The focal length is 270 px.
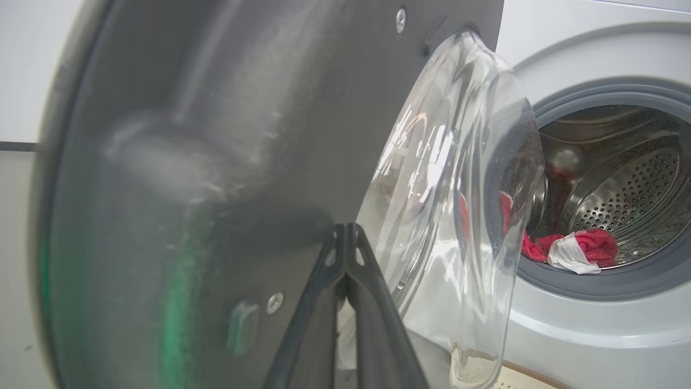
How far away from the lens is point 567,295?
0.422 meters

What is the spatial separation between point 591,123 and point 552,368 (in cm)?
50.1

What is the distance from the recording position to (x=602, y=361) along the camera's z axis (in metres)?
0.401

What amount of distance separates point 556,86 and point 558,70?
21mm

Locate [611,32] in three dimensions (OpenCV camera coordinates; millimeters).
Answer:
(319, -187, 292)

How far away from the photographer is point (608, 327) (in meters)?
0.397

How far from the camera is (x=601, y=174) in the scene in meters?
0.592

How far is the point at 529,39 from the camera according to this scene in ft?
1.099

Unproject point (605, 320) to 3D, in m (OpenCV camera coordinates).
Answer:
(0.419, 0.211, 0.398)

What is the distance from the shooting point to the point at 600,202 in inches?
23.87

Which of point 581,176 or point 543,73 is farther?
point 581,176

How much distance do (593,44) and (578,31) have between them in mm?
26

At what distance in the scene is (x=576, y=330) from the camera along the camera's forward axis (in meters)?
0.425

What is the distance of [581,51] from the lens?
318 millimetres

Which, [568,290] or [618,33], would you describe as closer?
[618,33]

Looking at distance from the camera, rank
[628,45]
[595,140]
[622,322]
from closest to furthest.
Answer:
1. [628,45]
2. [622,322]
3. [595,140]

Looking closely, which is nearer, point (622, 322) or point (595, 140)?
point (622, 322)

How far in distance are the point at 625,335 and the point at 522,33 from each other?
485mm

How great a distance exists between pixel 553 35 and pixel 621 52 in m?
0.080

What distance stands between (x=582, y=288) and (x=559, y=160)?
1.083 ft

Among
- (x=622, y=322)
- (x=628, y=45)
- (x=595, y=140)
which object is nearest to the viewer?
(x=628, y=45)

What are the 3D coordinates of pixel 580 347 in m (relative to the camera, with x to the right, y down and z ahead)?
(0.393, 0.266, 0.416)

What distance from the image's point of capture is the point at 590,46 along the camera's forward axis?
310 mm
